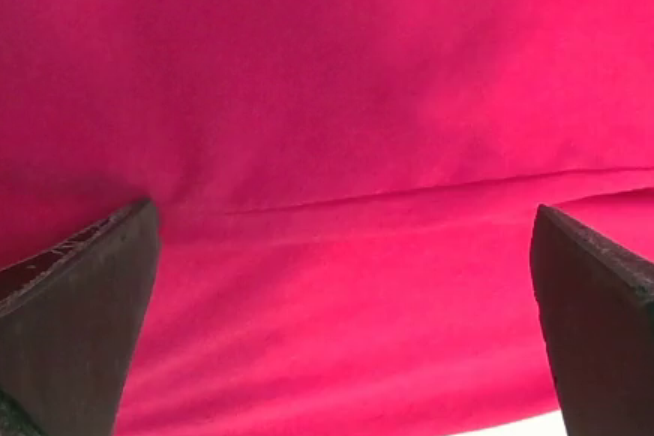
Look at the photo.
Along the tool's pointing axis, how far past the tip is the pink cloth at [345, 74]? about 3.7 cm
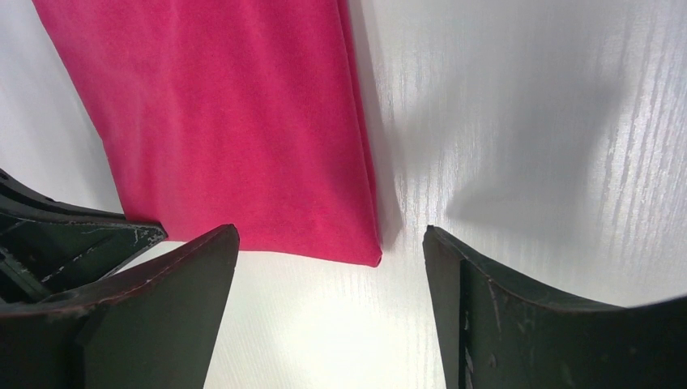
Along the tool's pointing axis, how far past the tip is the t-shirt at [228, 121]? about 6.8 cm
